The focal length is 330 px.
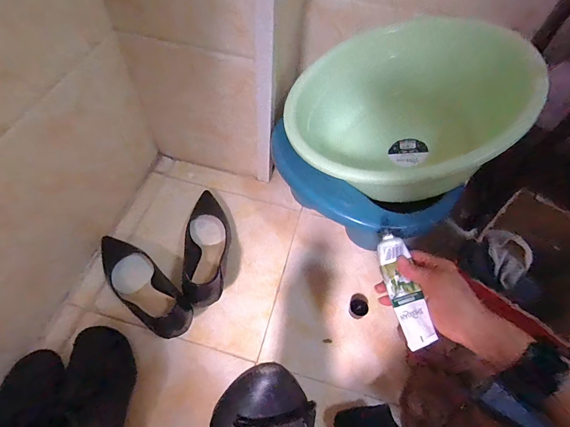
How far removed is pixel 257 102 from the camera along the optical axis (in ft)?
1.792

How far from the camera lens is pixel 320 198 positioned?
52.1cm

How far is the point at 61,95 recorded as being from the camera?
0.438 metres

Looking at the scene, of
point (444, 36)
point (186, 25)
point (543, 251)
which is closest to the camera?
point (186, 25)

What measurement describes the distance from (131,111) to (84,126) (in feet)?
0.374

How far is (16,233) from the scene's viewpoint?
0.437 m

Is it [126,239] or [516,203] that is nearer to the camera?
[516,203]

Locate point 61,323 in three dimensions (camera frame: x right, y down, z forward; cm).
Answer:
(-36.2, 17.8, 53.0)

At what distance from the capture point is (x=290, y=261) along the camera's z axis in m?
0.612

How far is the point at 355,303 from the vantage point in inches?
22.46

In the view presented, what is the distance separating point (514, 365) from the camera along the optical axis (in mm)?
332

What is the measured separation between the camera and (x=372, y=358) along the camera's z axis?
527 mm

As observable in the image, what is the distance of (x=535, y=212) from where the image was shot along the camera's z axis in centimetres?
52.7

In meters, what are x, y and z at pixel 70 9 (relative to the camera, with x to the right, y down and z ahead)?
(-0.274, -0.261, 0.418)

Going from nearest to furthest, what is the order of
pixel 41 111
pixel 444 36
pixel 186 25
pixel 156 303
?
pixel 41 111 < pixel 186 25 < pixel 156 303 < pixel 444 36

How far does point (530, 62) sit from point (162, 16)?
1.712ft

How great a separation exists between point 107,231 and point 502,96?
0.719 m

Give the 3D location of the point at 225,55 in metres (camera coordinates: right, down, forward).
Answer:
(-0.090, -0.237, 0.490)

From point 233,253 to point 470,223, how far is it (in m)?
0.491

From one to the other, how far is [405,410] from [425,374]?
0.196ft

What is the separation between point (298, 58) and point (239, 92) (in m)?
0.240

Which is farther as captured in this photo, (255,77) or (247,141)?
(247,141)

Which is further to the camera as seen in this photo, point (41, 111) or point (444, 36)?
point (444, 36)
